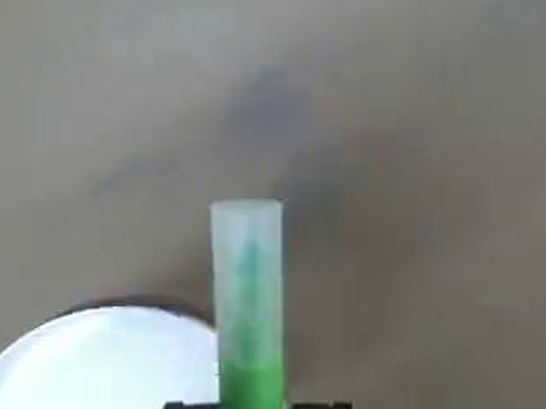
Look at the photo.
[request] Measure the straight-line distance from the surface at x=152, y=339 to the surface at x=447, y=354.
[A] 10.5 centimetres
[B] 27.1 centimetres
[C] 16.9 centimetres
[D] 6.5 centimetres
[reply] [C] 16.9 centimetres
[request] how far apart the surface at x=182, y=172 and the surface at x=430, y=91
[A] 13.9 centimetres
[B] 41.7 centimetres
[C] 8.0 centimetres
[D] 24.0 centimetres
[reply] [A] 13.9 centimetres
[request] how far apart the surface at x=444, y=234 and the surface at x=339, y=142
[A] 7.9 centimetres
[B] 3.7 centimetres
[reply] [A] 7.9 centimetres
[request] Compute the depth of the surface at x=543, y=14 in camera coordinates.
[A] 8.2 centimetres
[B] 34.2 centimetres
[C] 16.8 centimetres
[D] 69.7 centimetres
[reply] [B] 34.2 centimetres
